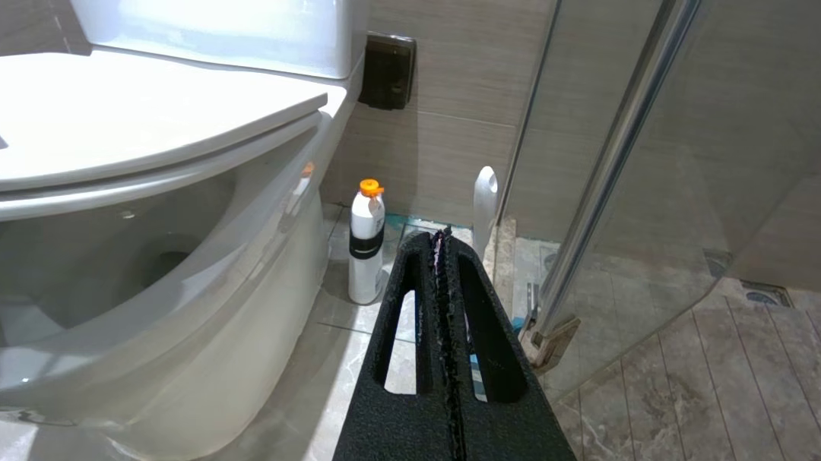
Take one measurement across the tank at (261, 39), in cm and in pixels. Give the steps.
Physical size ≈ 41.2 cm
Opposite edges: (88, 39), (365, 39)
Size in the image = 365 - 88 = 277 px
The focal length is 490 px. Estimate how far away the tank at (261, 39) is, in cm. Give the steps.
Depth = focal length · physical size / size in the image = 490 · 41.2 / 277 = 72.9 cm
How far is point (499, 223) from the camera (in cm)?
102.1
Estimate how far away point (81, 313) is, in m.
0.601
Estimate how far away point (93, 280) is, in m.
0.636
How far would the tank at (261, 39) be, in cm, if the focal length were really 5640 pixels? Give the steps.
Depth = focal length · physical size / size in the image = 5640 · 41.2 / 277 = 838.9 cm
